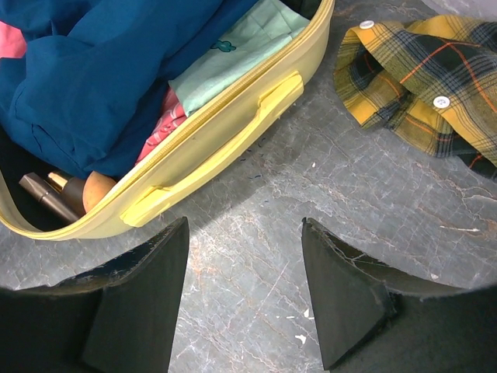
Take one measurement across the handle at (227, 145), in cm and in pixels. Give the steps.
Actual span ≈ 21.3 cm
Endpoints: (131, 225), (303, 82)
Span in pixels = √((303 - 131)² + (225 - 82)²) = 224 px
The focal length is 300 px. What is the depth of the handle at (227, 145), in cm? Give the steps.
Distance = focal length × actual span / span in pixels = 300 × 21.3 / 224 = 28.5 cm
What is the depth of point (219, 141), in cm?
29.9
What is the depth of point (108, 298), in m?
0.062
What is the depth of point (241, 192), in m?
0.357
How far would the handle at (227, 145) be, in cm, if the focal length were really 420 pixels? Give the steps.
Distance = focal length × actual span / span in pixels = 420 × 21.3 / 224 = 39.9 cm
